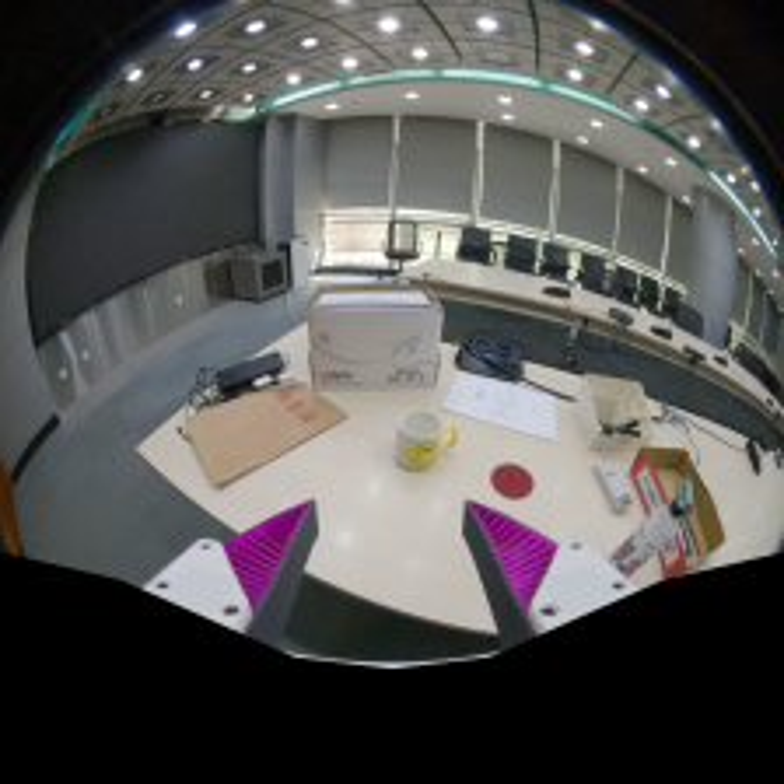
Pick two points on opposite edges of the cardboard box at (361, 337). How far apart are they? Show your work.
Real span ≈ 31.0 cm
Opposite edges: (309, 337), (439, 337)
Apparent span = 439 - 309 = 130 px
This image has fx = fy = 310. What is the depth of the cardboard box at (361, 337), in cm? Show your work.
Distance = focal length × real span / apparent span = 310 × 31.0 / 130 = 73.9 cm
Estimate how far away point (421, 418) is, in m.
0.601
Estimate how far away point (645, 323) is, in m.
1.700
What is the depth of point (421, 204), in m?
4.330
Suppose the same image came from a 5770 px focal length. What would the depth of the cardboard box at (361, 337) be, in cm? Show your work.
Distance = focal length × real span / apparent span = 5770 × 31.0 / 130 = 1375.9 cm
